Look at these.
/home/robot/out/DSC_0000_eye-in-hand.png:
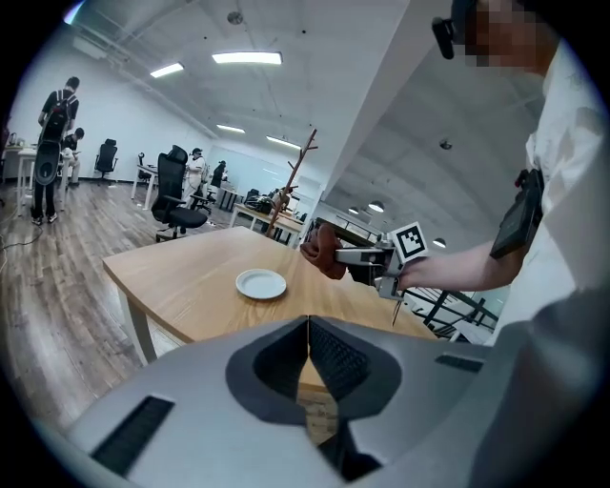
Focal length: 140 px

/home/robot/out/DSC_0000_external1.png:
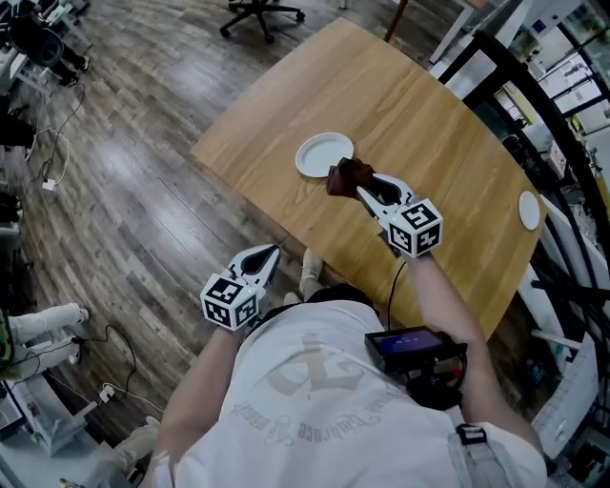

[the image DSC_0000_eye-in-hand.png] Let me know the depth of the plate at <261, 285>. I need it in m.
0.40 m
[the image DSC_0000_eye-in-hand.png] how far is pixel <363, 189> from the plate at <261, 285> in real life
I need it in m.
5.80 m
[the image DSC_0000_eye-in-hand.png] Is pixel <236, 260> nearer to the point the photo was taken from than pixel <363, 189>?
yes
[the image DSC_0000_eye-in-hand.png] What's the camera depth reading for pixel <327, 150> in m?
4.24 m
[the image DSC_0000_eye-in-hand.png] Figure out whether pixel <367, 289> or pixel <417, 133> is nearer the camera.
pixel <367, 289>
